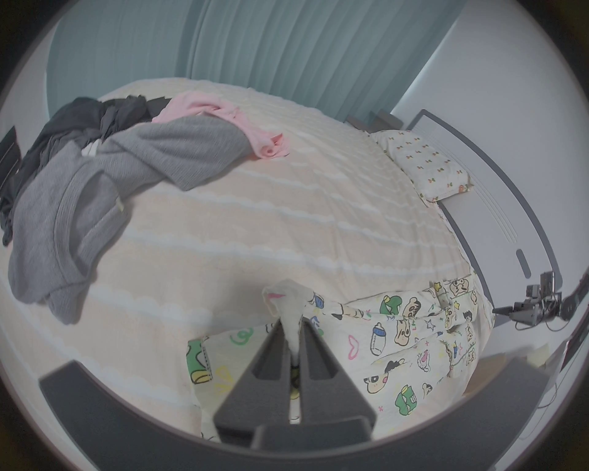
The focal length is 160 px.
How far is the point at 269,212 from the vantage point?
0.224 m

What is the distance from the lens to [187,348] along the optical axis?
0.347 ft

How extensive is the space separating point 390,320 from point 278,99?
105.7 centimetres

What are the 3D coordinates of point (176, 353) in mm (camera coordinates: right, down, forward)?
(-104, 104, 99)

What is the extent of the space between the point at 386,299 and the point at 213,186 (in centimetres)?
29.4

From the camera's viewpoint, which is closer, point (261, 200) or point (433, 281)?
point (261, 200)

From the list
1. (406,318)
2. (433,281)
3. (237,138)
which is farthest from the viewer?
(433,281)

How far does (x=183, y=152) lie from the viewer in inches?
6.88

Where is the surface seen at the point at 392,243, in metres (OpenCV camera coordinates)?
(0.208, 0.016, 0.304)

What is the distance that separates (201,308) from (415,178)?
98.0 centimetres

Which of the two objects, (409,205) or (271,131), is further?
(409,205)

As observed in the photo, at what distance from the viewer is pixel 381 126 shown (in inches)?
44.93

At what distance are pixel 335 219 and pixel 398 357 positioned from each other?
0.220m

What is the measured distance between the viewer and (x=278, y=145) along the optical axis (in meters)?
0.323

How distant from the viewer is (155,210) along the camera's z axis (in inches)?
6.45

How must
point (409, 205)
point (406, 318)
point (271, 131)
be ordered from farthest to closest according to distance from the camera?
point (409, 205), point (271, 131), point (406, 318)

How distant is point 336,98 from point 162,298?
1551 millimetres

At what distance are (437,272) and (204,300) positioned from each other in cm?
50.9

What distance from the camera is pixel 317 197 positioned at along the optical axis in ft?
0.933

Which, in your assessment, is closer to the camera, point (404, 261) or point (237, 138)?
point (237, 138)

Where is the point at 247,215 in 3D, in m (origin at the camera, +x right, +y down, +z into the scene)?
(-0.064, -0.027, 0.208)

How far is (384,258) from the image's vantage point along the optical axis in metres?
0.265

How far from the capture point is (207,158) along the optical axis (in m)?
0.197
